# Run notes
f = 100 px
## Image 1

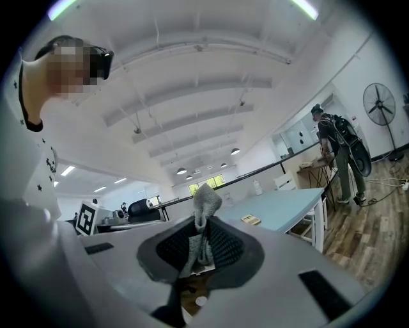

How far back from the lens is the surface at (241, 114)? about 418 cm
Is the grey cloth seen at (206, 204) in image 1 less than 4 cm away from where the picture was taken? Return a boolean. false
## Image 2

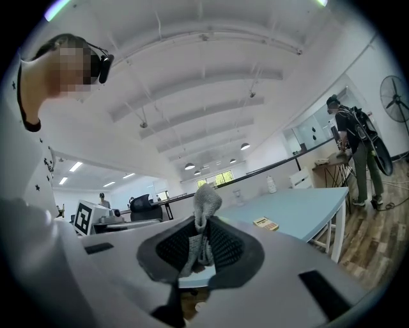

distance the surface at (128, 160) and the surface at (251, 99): about 533 cm
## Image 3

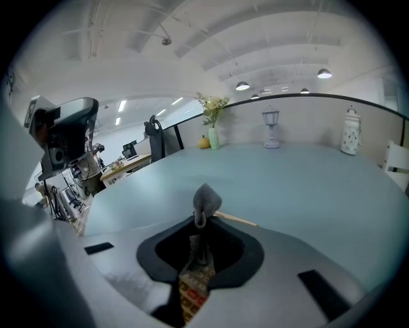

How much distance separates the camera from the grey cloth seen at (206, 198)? about 10 cm
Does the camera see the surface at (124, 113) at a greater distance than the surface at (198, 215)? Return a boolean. true
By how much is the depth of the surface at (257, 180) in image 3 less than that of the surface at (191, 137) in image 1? 466 cm
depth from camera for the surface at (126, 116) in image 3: about 352 cm
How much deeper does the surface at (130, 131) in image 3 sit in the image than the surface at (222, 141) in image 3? about 359 cm
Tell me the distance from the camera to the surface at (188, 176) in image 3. about 32 cm
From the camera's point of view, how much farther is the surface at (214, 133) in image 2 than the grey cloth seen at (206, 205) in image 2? about 473 cm
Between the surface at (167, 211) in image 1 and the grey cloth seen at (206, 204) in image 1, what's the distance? about 119 cm
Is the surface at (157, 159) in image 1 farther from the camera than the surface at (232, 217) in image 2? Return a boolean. true
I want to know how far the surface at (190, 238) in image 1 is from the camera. about 8 cm
